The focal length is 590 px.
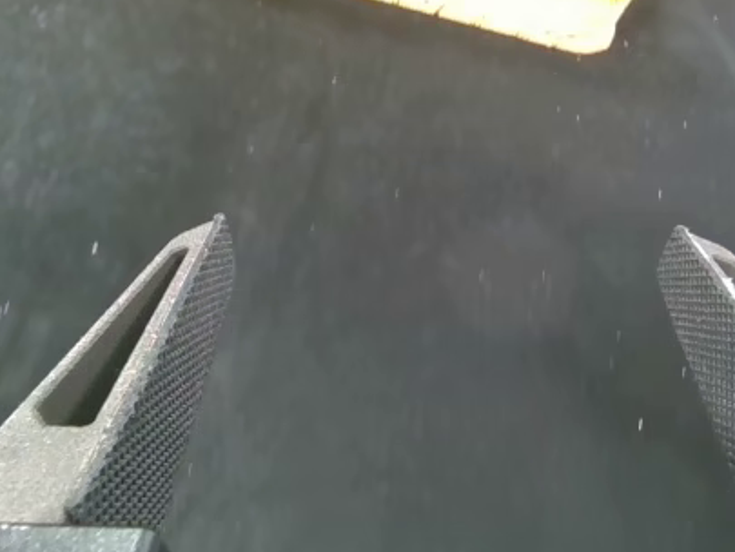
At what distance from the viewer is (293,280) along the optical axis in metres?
0.349

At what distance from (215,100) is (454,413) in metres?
0.245

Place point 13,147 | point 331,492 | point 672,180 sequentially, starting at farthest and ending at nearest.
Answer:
point 672,180 > point 13,147 > point 331,492

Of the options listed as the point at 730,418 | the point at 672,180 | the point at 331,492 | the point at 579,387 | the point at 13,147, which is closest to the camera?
the point at 730,418

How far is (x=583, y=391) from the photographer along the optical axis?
1.113 feet

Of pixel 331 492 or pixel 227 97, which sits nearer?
pixel 331 492

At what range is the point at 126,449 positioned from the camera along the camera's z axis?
0.283 ft

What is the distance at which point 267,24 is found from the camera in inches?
15.95

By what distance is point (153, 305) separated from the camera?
0.110 meters

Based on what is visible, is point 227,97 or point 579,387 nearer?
point 579,387

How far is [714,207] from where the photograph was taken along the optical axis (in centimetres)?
38.3

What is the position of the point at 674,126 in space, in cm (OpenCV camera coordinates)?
(21.7, -10.6, 40.2)

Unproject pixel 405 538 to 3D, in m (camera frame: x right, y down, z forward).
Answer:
(0.020, 0.138, 0.310)

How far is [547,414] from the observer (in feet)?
1.096

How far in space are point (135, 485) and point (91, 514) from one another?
0.037 feet

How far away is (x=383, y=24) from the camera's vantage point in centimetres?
41.2

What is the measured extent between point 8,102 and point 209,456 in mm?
251

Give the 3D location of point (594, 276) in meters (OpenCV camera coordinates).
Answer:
(0.143, 0.001, 0.362)

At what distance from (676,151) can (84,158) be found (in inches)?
15.22

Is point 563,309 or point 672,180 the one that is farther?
point 672,180

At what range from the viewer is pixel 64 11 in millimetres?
397

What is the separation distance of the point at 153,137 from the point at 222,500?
219 mm

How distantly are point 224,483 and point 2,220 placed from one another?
19.7cm
